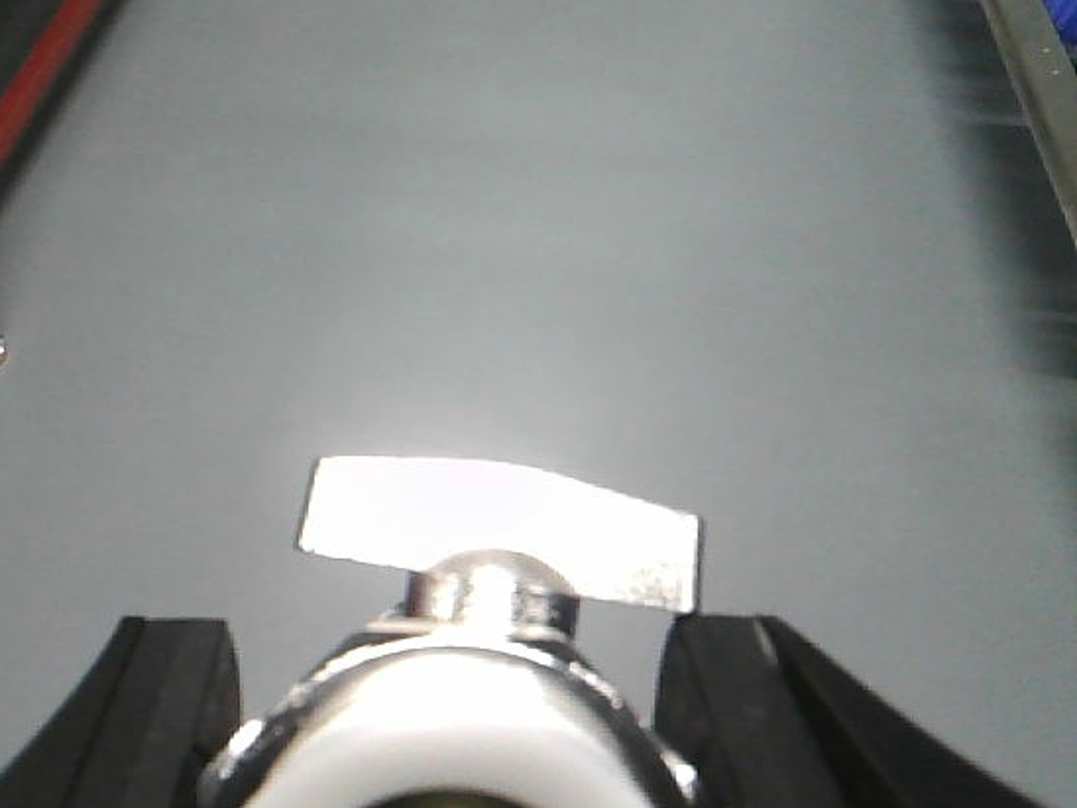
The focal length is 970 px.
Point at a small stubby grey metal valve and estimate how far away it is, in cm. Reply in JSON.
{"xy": [502, 543], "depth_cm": 11.6}
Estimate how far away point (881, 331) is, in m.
1.51
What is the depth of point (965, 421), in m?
1.43
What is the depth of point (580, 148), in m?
1.75
